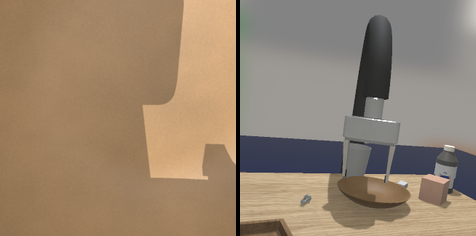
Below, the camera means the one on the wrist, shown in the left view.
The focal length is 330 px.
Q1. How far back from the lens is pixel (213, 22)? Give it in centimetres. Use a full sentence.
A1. Relative to the camera, pixel (213, 22) sits at a depth of 12.9 cm.

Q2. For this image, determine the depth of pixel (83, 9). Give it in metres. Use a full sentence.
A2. Pixel (83, 9) has a depth from the camera of 0.124 m.

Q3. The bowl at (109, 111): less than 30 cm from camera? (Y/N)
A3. Y.

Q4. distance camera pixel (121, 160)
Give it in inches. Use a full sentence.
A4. The estimated depth of pixel (121, 160) from the camera is 6.0 in.

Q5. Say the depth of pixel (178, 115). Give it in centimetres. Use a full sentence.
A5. From the viewpoint of this photo, pixel (178, 115) is 14.4 cm away.

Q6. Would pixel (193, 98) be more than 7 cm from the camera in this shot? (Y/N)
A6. Y.

